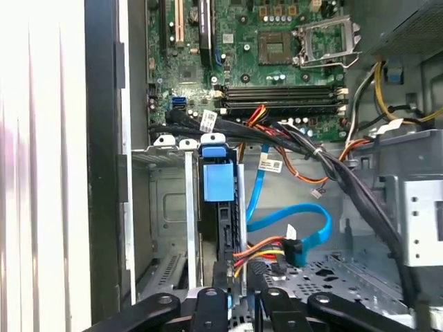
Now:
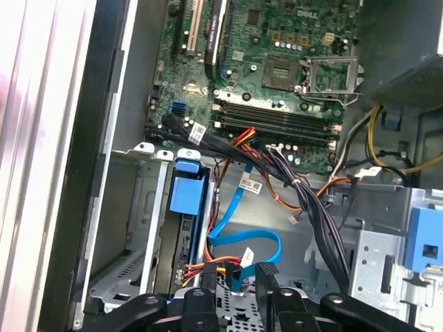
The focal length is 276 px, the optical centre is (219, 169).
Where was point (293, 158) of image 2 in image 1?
[305, 131]
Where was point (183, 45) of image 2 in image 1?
[171, 38]
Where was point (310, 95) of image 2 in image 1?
[309, 64]
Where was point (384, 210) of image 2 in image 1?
[417, 160]
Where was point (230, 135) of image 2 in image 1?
[238, 119]
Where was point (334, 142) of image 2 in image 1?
[344, 105]
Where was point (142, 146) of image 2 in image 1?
[161, 139]
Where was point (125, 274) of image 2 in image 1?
[165, 281]
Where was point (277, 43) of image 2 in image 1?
[265, 18]
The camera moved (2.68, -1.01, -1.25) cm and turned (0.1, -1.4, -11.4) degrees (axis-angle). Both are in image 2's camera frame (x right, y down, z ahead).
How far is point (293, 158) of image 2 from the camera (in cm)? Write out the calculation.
Match in image 1: (305, 131)
Lens distortion: small
Corrected for the turn = (305, 131) rotated by (-0.1, 1.4, 11.4) degrees = (318, 150)
Shift in x = 318 - 293 = 25 px
Pixels from centre = 318 - 219 = 99 px
Depth = (focal length · move right - pixels from centre · move ahead) / shift = (276 · 2.68 - 99 · (-1.25)) / 25 = (739.68 - (-123.75)) / 25 = 863.43 / 25 = 34.5 cm
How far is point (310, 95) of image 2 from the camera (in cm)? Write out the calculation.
Match in image 1: (309, 64)
Lens distortion: small
Corrected for the turn = (309, 64) rotated by (-0.1, 1.4, 11.4) degrees = (336, 84)
Shift in x = 336 - 310 = 26 px
Pixels from centre = 336 - 219 = 117 px
Depth = (focal length · move right - pixels from centre · move ahead) / shift = (276 · 2.68 - 117 · (-1.25)) / 26 = (739.68 - (-146.25)) / 26 = 885.93 / 26 = 34.1 cm
